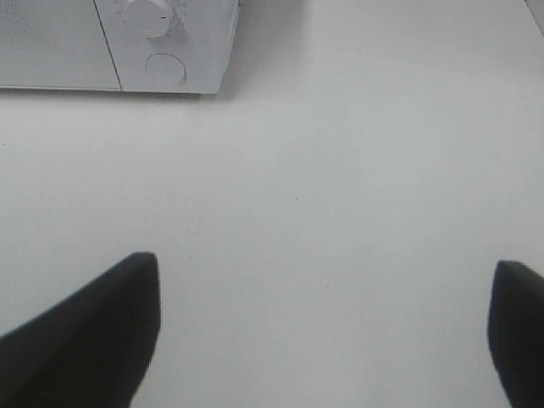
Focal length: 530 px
8 cm: is the round button at [166, 68] wider than that?
=> No.
At what distance from the camera does the round button at [166, 68] appear? I need it in cm.
=> Roughly 49.3 cm.
